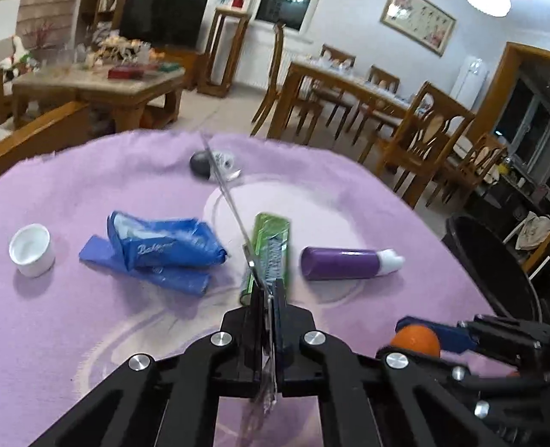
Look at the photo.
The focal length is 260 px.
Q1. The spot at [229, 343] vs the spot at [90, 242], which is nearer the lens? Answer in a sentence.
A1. Comparing how far the spot at [229, 343] and the spot at [90, 242] are from the camera, the nearer is the spot at [229, 343].

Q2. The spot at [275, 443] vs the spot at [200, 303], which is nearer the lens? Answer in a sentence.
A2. Comparing how far the spot at [275, 443] and the spot at [200, 303] are from the camera, the nearer is the spot at [275, 443].

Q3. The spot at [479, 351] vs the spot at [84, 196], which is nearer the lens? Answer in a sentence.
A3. Comparing how far the spot at [479, 351] and the spot at [84, 196] are from the camera, the nearer is the spot at [479, 351].

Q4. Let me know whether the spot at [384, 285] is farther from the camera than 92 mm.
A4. yep

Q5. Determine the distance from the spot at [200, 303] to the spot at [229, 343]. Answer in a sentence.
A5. From the spot at [200, 303] to the spot at [229, 343] it is 93 mm.

